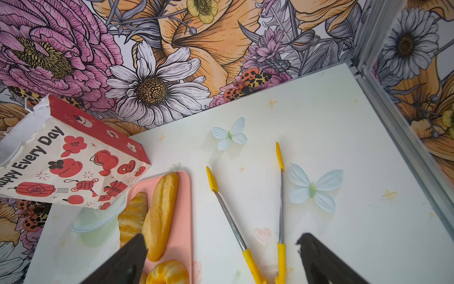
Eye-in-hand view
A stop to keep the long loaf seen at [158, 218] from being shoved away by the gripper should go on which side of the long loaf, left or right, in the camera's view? left
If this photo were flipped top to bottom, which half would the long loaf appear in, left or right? left
